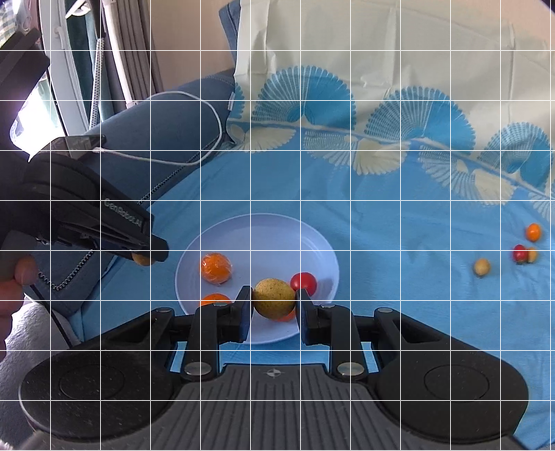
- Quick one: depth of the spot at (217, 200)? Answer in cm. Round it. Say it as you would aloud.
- forty-four centimetres
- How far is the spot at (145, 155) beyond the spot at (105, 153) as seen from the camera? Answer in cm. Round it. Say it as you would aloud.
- seven centimetres
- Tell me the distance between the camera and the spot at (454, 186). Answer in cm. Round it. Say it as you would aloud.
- forty-four centimetres
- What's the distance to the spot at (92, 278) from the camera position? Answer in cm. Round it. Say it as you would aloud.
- thirty-one centimetres
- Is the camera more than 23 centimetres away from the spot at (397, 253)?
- yes
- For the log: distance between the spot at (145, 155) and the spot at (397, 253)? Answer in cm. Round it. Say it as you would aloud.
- forty-three centimetres
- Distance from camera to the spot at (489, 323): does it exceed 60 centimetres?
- no
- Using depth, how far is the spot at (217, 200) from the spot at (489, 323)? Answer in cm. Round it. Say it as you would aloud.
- forty-six centimetres
